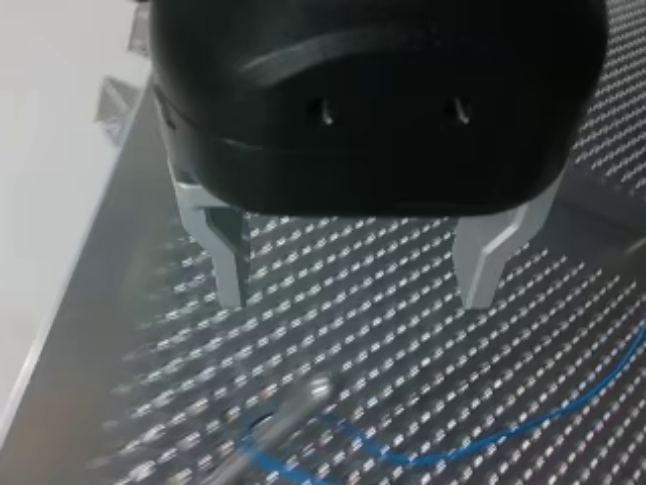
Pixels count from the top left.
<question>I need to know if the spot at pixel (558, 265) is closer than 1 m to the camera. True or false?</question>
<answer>true</answer>
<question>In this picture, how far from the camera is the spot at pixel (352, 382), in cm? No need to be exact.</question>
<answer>40</answer>
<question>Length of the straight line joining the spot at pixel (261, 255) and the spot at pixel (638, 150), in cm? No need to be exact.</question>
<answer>50</answer>
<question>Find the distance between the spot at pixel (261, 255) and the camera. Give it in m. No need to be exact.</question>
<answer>0.42</answer>
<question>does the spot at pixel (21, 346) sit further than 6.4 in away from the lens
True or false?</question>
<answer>true</answer>
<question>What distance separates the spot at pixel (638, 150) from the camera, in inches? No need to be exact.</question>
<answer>28</answer>
